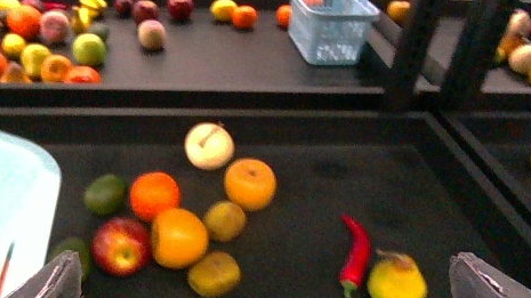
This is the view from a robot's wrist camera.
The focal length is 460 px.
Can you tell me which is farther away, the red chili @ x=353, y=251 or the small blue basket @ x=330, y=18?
the small blue basket
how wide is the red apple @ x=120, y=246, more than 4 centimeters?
yes
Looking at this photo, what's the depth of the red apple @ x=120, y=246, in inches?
approximately 24.6 inches
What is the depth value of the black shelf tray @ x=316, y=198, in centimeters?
approximately 83.0 centimeters
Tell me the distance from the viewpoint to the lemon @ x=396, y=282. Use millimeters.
approximately 604 millimeters
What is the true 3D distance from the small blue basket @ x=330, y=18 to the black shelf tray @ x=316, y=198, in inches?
approximately 27.6 inches
